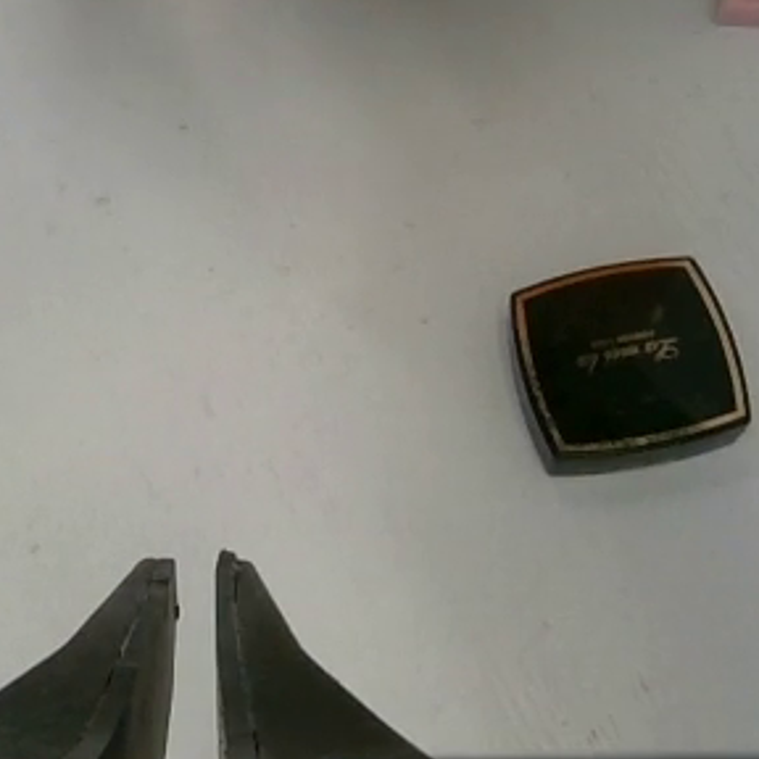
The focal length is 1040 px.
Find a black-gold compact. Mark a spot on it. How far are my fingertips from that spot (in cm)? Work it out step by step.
Where the fingertips would meet: at (194, 586), depth: about 14.9 cm
Black-gold compact: at (633, 378), depth: about 32.7 cm
Forward = object depth - fingertip depth = 32.7 - 14.9 = 17.8 cm
Right of the fingertips: about 13.2 cm
Down from the fingertips: about -4.6 cm
Distance = sqrt(forward^2 + right^2 + down^2) = sqrt(17.8^2 + 13.2^2 + (-4.6)^2) = 22.6 cm
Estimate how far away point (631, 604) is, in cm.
32.1
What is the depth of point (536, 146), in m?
0.386
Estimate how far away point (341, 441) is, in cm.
35.7
